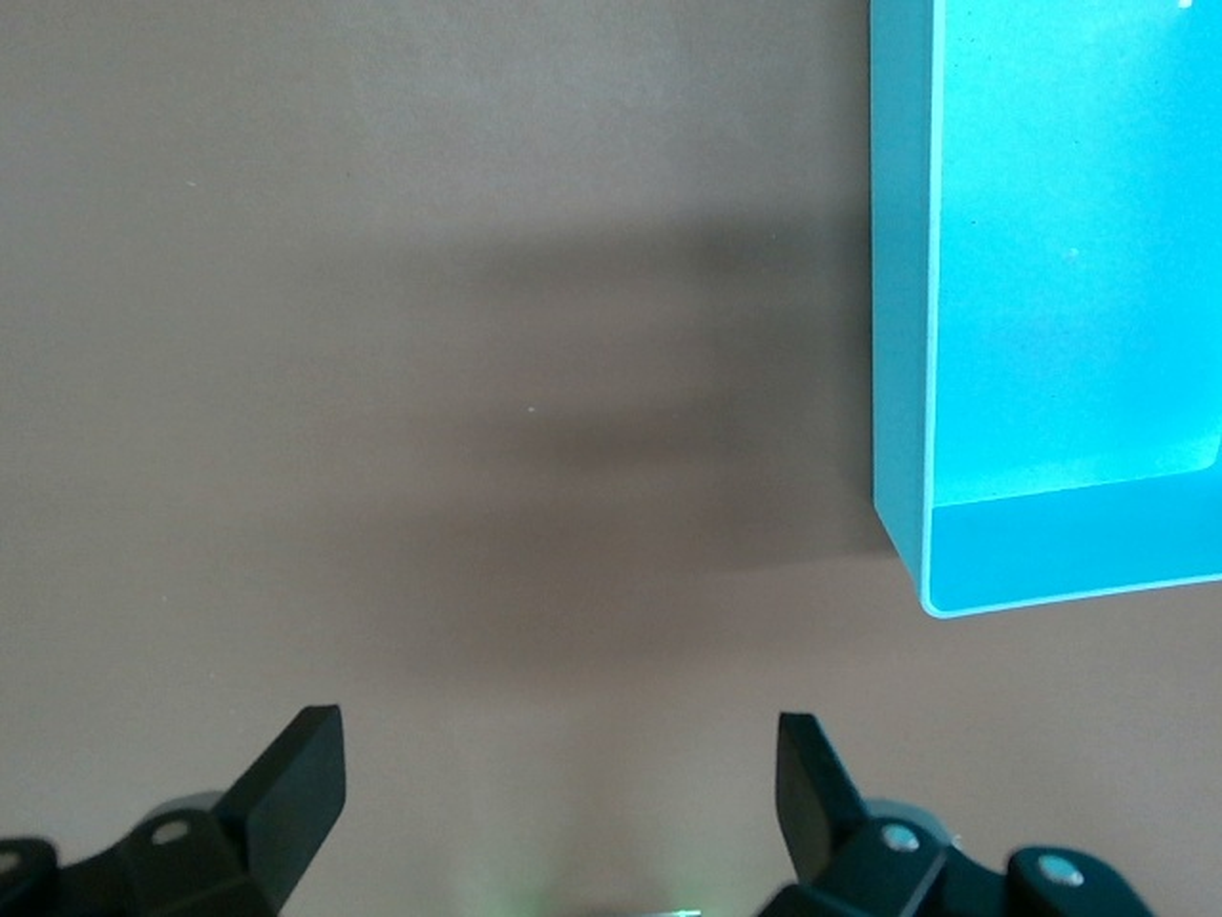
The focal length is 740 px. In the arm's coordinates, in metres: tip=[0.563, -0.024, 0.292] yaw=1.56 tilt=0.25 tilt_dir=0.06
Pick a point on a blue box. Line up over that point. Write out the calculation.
Blue box: at (1045, 144)
Spot straight below the gripper: (581, 383)
Gap right in the image ≈ 0.251 m
Gap up in the image ≈ 0.130 m
Image right, in the arm's axes = (cos(yaw), sin(yaw)) = (cos(1.56), sin(1.56)) = (0.011, 1.000)
Image up, in the arm's axes = (-sin(yaw), cos(yaw)) = (-1.000, 0.011)
Move = gap right · image right + gap up · image up = 0.251 · (0.011, 1.000) + 0.130 · (-1.000, 0.011) = (-0.127, 0.252) m
Target = tip + move = (0.563, -0.024) + (-0.127, 0.252) = (0.436, 0.228) m
Distance to move = √((-0.127)² + 0.252²) = 0.282 m
Lined up before moving (within 0.02 m)? 0.282 ≥ 0.02, so no
